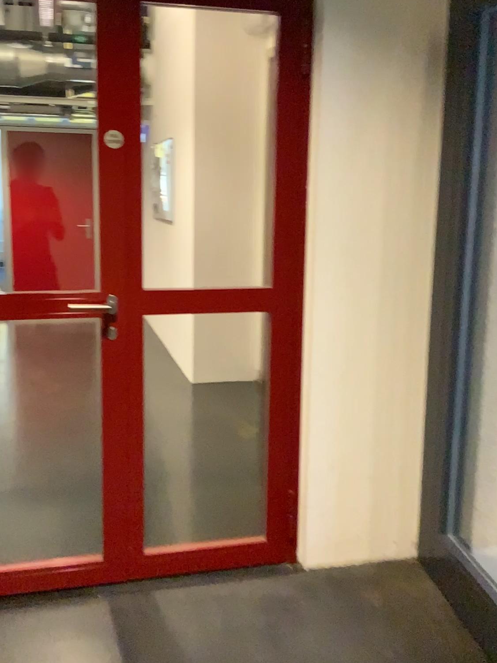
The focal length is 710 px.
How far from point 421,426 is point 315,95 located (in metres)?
1.32

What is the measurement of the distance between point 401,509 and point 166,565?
3.13 ft

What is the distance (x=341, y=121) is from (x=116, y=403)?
129cm

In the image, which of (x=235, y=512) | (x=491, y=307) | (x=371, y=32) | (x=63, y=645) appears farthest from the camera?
(x=235, y=512)

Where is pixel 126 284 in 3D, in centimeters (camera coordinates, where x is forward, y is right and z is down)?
(245, -42, -17)

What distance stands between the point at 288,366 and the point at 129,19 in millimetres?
1344

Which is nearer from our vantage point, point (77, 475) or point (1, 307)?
point (1, 307)

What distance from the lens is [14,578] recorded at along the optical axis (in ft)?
8.23

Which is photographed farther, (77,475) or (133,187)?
(77,475)

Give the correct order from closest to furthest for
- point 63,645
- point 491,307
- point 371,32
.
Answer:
point 63,645
point 371,32
point 491,307

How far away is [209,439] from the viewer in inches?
152

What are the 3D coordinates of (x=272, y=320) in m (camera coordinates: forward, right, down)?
(2.67, 0.09, -0.04)

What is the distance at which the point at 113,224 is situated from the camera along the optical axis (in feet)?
7.83

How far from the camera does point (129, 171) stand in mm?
2347

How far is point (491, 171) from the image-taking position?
8.59 feet

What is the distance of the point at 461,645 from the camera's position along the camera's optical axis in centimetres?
235

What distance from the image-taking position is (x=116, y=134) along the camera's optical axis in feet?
7.63

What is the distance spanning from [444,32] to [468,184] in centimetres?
55

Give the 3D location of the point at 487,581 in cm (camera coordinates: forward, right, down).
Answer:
(232, 77, 80)

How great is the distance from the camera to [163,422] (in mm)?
3967

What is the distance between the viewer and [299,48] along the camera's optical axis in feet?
8.07

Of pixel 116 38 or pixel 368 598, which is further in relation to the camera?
pixel 368 598

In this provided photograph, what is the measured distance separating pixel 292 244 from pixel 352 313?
34 cm
